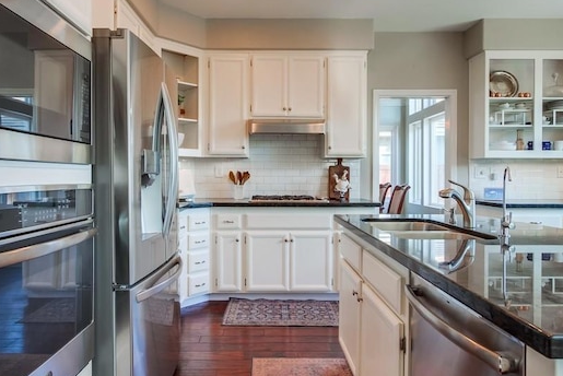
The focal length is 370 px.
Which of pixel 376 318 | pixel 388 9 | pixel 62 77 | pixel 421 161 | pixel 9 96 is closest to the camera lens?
pixel 9 96

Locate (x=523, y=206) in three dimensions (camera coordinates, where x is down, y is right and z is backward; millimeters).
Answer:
(155, 2088, -3352)

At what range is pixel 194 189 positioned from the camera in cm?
336

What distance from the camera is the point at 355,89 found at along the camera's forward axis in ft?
11.8

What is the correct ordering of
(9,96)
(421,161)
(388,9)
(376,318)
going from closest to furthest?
(9,96) < (376,318) < (388,9) < (421,161)

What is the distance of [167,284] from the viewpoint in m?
1.79

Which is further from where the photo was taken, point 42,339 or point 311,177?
point 311,177

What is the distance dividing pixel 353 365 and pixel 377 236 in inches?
32.5

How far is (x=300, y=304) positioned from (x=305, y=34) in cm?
252

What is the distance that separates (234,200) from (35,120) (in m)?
2.55

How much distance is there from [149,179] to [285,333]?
164 cm

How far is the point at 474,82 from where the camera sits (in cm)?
389

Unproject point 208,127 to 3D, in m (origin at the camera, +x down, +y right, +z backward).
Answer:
(-0.59, -0.71, -3.52)

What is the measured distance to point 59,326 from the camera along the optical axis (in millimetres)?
1068

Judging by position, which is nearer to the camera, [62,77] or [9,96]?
[9,96]

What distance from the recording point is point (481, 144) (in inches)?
149

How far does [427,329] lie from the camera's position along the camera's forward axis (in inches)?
43.3

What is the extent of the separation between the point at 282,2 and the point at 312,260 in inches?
89.5

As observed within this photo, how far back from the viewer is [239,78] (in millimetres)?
3509

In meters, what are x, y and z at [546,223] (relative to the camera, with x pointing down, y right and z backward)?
(0.31, 2.31, -3.40)

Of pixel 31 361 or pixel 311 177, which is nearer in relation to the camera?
pixel 31 361

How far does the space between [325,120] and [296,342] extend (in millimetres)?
2023

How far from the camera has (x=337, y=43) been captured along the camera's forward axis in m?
3.57
